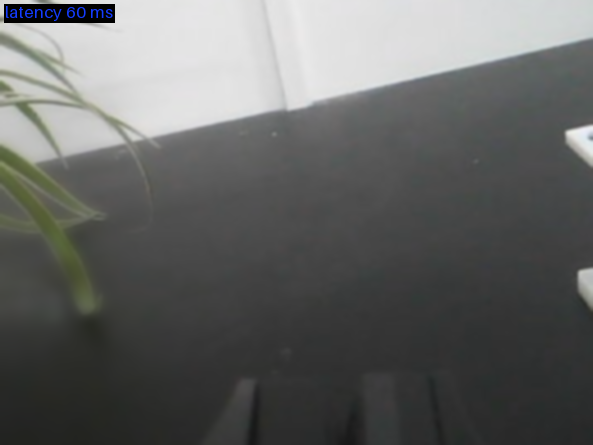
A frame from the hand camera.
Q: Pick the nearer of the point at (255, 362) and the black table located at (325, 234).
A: The point at (255, 362)
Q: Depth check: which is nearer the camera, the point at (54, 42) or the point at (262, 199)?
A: The point at (262, 199)
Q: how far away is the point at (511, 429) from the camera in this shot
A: Around 367 mm
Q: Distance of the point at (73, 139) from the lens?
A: Around 891 mm
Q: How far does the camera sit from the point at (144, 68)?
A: Around 873 mm
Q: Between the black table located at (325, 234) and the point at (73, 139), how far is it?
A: Around 405 mm
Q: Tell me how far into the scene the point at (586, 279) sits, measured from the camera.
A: Around 454 mm
